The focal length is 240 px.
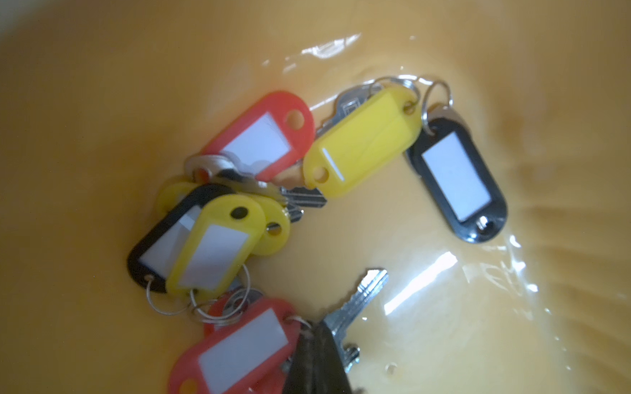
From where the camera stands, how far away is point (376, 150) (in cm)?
8.8

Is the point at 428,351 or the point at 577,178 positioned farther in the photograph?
the point at 428,351

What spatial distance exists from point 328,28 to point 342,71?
0.01 meters

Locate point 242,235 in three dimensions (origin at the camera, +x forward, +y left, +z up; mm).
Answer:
(83, 25, -13)

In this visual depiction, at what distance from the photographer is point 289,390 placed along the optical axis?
0.205 ft

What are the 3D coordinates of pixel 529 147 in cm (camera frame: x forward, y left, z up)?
(8.2, -7.3, 1.6)

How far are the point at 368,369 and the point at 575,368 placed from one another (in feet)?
0.28

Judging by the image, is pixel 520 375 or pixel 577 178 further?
pixel 520 375

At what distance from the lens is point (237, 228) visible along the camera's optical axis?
8.2 centimetres

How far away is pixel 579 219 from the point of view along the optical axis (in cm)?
7.8

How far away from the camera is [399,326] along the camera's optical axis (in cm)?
9.9

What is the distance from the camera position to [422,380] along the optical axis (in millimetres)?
102

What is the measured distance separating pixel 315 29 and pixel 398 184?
6.1cm

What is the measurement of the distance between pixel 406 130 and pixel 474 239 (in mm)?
48

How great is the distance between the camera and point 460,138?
8.8 cm

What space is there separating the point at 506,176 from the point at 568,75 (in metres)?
0.04

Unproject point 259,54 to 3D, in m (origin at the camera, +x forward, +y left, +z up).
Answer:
(0.086, 0.020, 0.048)

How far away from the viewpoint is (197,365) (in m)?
0.09

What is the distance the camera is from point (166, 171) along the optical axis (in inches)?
3.52

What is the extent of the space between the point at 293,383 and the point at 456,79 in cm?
10.6
